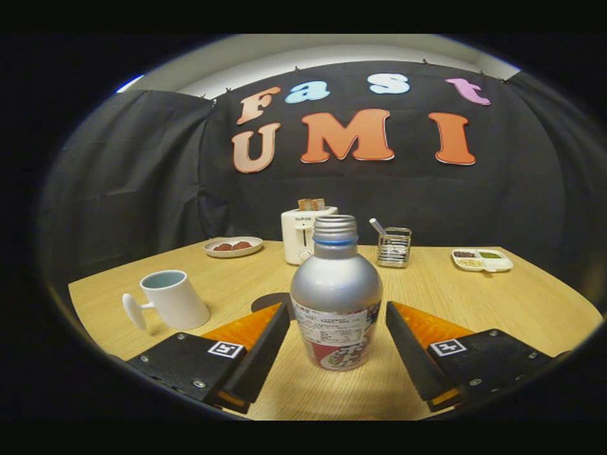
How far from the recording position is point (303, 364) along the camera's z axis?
0.567 feet

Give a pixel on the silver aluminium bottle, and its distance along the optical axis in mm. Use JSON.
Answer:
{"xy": [336, 297], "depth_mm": 122}

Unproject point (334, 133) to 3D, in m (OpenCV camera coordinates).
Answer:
(0.109, -0.422, 0.724)

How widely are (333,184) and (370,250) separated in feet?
1.130

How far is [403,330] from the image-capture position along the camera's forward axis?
99 millimetres

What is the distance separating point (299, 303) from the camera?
0.447 ft

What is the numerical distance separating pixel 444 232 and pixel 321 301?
71.8cm

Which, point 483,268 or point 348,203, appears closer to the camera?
point 483,268

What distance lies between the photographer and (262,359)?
87mm

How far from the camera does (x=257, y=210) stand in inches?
37.90

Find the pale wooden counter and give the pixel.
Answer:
[521, 303]

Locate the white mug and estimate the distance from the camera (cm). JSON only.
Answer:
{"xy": [174, 299], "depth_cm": 21.0}

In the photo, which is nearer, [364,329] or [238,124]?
[364,329]

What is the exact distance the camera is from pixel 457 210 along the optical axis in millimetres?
595

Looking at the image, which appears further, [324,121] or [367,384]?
[324,121]

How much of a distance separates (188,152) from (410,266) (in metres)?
1.154

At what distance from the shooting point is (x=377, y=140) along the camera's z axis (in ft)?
2.177

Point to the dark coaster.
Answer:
(267,301)

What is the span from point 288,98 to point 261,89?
209 mm

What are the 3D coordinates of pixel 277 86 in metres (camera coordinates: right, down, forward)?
(-0.160, -0.779, 0.772)

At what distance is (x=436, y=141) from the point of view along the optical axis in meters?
0.570
